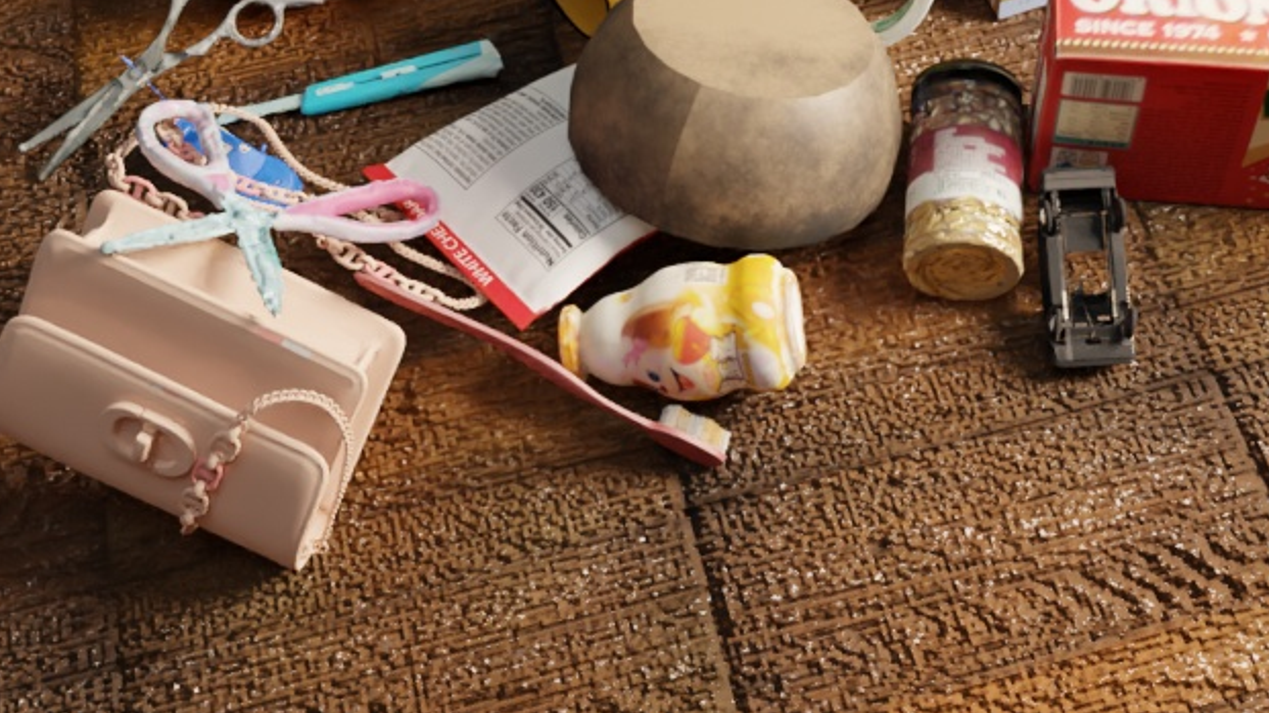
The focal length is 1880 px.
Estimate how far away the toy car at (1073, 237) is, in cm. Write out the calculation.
Opposite edges: (1080, 166), (1093, 366)
Physical size across the line of sight ≈ 9.3 cm
Size in the image = √((1093 − 1080)² + (366 − 166)²) = 200 px
Distance from the camera = focal length × physical size ÷ size in the image = 1880 × 9.3 ÷ 200 = 87.4 cm
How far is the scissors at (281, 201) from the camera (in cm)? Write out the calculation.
Opposite edges: (140, 115), (436, 223)
Physical size across the line of sight ≈ 14.1 cm
Size in the image = √((436 − 140)² + (223 − 115)²) = 315 px
Distance from the camera = focal length × physical size ÷ size in the image = 1880 × 14.1 ÷ 315 = 84.2 cm
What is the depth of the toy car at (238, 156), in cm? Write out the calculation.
Opposite edges: (142, 110), (299, 201)
Physical size across the line of sight ≈ 8.9 cm
Size in the image = √((299 − 142)² + (201 − 110)²) = 181 px
Distance from the camera = focal length × physical size ÷ size in the image = 1880 × 8.9 ÷ 181 = 92.4 cm
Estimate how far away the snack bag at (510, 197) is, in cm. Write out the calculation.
Opposite edges: (368, 178), (575, 67)
Physical size across the line of sight ≈ 11.4 cm
Size in the image = √((575 − 368)² + (178 − 67)²) = 235 px
Distance from the camera = focal length × physical size ÷ size in the image = 1880 × 11.4 ÷ 235 = 91.2 cm
